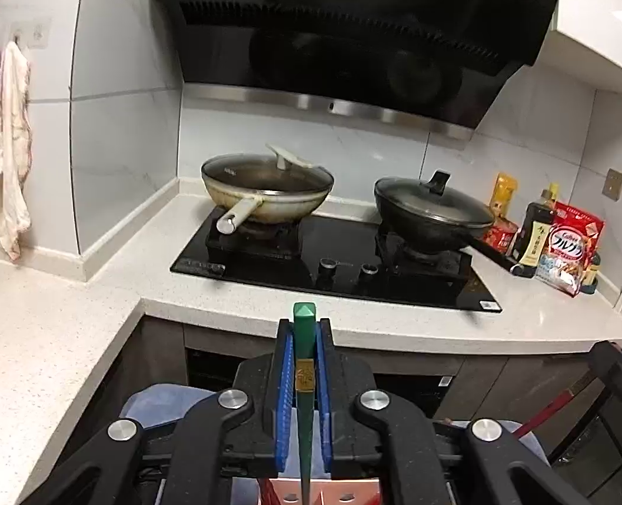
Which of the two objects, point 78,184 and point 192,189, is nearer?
point 78,184

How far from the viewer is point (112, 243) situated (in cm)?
72.3

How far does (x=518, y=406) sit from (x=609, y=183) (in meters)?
0.81

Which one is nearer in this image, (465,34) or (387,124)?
(465,34)

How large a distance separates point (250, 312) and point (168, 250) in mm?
294

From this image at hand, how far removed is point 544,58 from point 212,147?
1130mm

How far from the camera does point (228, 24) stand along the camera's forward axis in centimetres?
76.7

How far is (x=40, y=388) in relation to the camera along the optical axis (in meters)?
0.39

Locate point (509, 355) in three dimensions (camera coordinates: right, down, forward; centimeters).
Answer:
(45.3, 24.1, 71.6)

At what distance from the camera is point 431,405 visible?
2.592 feet

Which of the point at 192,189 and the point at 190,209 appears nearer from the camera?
the point at 190,209

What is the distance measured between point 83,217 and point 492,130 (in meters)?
1.19

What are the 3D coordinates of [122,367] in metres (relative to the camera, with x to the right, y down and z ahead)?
(-0.356, 0.223, 0.599)

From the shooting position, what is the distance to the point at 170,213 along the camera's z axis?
994 millimetres

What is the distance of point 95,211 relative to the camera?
2.146 feet

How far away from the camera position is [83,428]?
0.43m

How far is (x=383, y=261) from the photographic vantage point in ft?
2.95

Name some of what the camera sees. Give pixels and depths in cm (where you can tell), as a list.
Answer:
- hob (339,265)
- green chopstick (303,418)
- white counter (9,324): 46.9 cm
